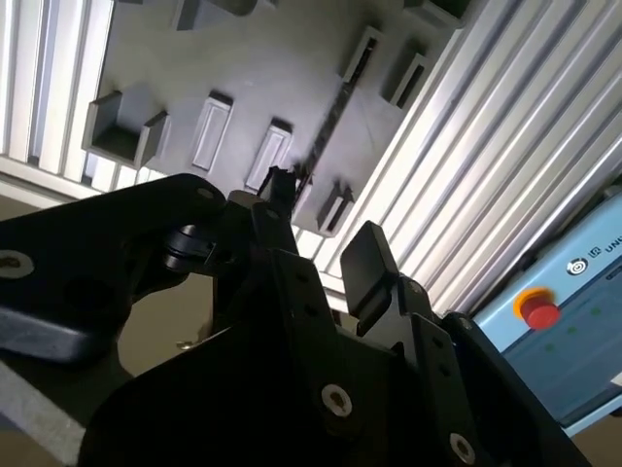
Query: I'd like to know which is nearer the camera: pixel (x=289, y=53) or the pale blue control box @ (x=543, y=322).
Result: Pixel (x=289, y=53).
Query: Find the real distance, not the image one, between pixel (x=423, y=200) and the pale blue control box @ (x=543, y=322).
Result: 0.150 meters.
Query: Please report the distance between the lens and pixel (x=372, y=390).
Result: 0.078 meters.
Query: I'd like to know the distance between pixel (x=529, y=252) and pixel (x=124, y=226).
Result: 0.368 meters.
